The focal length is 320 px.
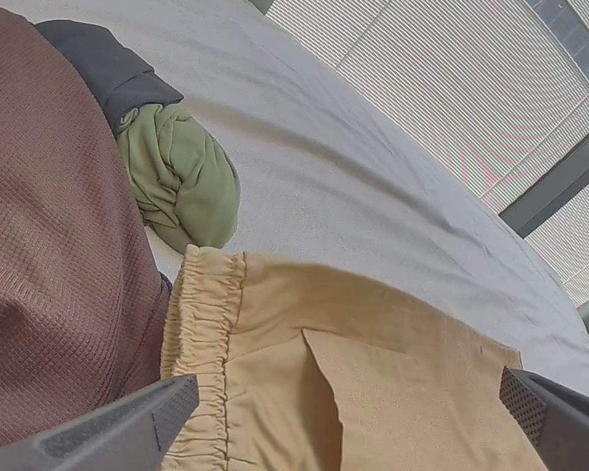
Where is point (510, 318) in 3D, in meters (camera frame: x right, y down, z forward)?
(0.398, 0.161, 0.512)

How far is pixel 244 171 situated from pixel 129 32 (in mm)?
264

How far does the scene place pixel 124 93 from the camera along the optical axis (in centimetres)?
21.9

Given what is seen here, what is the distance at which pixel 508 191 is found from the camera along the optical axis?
124.1 cm

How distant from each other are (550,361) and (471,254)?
10.93 inches

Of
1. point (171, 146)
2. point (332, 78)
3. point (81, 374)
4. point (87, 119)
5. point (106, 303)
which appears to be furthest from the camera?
point (332, 78)

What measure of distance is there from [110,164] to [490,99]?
4.278 feet

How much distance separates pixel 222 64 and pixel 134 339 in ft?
1.452

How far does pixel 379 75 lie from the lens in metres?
1.086

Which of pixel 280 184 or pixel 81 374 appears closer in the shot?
pixel 81 374

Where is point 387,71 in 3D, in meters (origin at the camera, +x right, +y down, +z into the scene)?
(0.332, -0.609, 1.070)

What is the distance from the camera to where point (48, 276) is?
12.8 cm

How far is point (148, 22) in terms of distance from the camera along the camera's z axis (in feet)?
1.354

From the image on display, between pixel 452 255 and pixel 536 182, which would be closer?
pixel 452 255

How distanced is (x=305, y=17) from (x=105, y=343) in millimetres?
1207

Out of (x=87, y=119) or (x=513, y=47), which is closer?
(x=87, y=119)

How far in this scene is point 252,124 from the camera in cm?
39.1

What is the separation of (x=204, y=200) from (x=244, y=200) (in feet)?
0.255

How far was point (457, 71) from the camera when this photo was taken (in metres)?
1.009

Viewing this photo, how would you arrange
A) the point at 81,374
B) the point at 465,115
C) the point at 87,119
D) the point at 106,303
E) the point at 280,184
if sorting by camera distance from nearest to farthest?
1. the point at 81,374
2. the point at 106,303
3. the point at 87,119
4. the point at 280,184
5. the point at 465,115

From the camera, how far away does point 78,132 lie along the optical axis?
0.588ft

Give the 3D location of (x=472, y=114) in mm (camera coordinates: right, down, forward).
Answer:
(687, -475, 1088)

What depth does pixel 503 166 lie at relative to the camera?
118.1 centimetres
